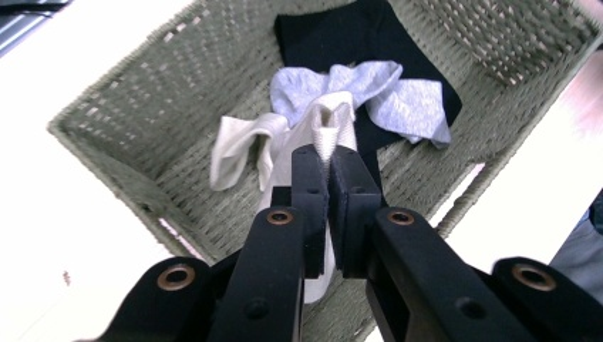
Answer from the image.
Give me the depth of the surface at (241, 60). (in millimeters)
roughly 349 mm
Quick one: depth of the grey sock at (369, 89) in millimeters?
roughly 319 mm
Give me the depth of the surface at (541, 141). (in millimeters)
roughly 379 mm
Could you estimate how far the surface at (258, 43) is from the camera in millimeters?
roughly 353 mm
